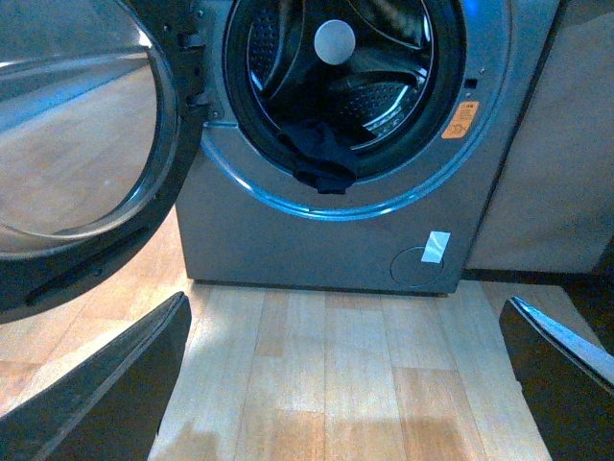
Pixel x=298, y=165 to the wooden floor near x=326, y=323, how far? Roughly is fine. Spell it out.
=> fourteen inches
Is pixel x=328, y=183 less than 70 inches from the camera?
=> yes
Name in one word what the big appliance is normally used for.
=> Laundry
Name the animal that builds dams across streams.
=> A beaver
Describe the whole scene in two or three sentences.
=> A large front-loading machine with a metal drum stands on a pale wooden floor, its round door swung open to the left. A dark piece of cloth hangs over the rim of the opening. Two dark gripper fingers reach in from the lower left and lower right edges.
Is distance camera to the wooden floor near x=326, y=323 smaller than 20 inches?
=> no
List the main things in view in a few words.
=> Front-loading machine, open round door, dark cloth, wooden floor, gripper fingers
